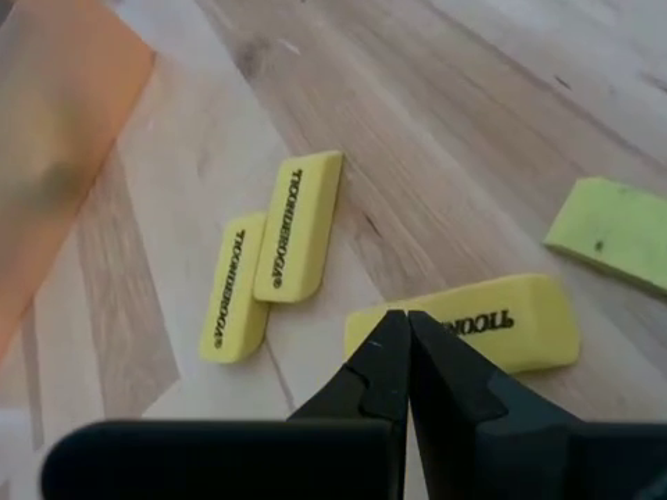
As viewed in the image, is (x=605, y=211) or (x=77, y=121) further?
(x=77, y=121)

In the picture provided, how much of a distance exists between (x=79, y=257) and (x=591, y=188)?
255 mm

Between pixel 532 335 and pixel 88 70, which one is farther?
pixel 88 70

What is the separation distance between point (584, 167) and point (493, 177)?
0.080 ft

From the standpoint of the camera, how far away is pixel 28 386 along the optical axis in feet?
0.816

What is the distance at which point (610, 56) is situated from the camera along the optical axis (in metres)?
0.122

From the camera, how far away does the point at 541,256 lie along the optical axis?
116 mm

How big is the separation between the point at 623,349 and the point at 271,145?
0.150 m

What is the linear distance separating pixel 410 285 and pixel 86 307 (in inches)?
7.19

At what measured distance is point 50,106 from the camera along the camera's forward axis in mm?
251

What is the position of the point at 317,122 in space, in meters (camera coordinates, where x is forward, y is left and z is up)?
(0.183, 0.006, 0.051)

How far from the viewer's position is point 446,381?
0.228ft

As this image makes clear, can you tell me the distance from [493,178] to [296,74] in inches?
4.30

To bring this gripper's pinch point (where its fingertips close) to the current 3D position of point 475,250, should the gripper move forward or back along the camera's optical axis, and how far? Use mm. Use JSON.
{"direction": "forward", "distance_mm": 19}

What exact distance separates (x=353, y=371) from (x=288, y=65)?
0.557 ft

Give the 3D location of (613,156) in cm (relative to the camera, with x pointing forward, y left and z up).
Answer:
(11.4, -7.4, 2.5)

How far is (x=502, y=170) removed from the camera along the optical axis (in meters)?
0.131

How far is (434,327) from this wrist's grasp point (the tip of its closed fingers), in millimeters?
16

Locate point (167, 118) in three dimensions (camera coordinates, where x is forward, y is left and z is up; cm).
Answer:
(25.3, 9.0, 7.2)

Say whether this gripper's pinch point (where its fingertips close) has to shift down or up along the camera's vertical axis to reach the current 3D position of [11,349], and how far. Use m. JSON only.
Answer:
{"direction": "down", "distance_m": 0.038}

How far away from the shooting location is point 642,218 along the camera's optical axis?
3.95 inches

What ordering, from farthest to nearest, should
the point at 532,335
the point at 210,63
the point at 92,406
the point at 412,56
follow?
the point at 210,63 → the point at 92,406 → the point at 412,56 → the point at 532,335

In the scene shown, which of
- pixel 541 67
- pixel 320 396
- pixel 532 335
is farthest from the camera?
pixel 541 67

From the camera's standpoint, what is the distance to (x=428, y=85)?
0.156 meters

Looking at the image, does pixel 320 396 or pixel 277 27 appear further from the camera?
pixel 277 27

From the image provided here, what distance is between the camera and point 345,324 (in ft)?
0.467

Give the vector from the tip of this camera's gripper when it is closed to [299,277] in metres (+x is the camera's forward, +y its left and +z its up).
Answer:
(0.042, 0.029, 0.010)
